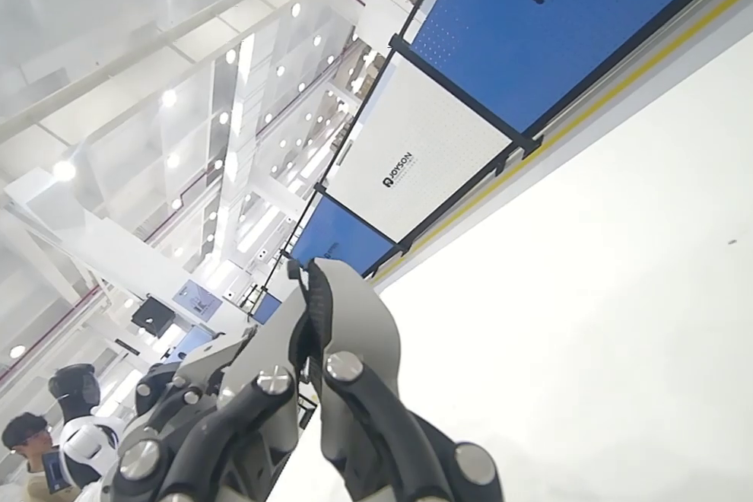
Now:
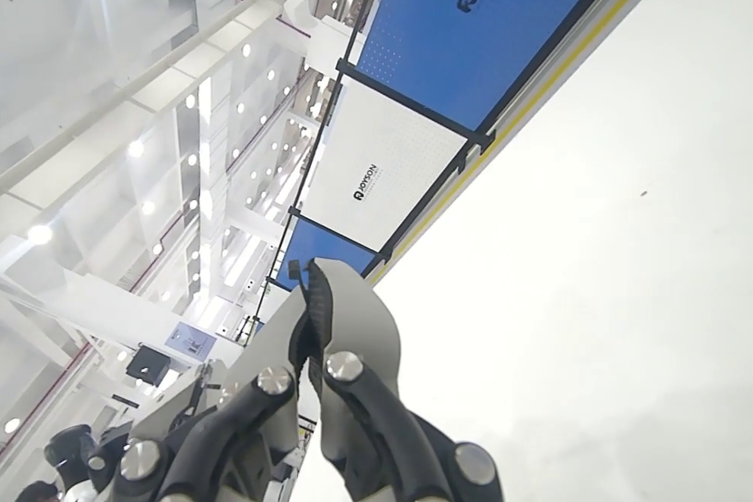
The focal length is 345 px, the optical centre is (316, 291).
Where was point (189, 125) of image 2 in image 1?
[226, 81]
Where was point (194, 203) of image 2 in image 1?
[219, 163]
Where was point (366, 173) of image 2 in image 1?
[400, 160]
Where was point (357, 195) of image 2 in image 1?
[386, 182]
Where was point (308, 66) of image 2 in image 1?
[357, 36]
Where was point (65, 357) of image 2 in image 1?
[74, 295]
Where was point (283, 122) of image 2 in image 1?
[321, 93]
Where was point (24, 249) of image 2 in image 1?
[48, 183]
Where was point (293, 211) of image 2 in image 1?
[318, 187]
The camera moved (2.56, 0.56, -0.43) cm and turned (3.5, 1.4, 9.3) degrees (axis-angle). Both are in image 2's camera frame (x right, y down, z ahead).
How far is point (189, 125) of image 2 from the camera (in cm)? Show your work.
Match in image 1: (226, 81)
Lens distortion: small
Without the rotation = (226, 81) rotated by (-3.5, -1.4, -9.3) degrees = (190, 125)
Disparity in x = 190 - 189 = 1 px, too small to triangulate
Estimated depth ≈ 712.7 cm
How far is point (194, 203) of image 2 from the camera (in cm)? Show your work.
Match in image 1: (219, 163)
Lens distortion: small
Without the rotation = (219, 163) rotated by (-3.5, -1.4, -9.3) degrees = (194, 203)
Disparity in x = 194 - 194 = 0 px, too small to triangulate
Estimated depth ≈ 775.7 cm
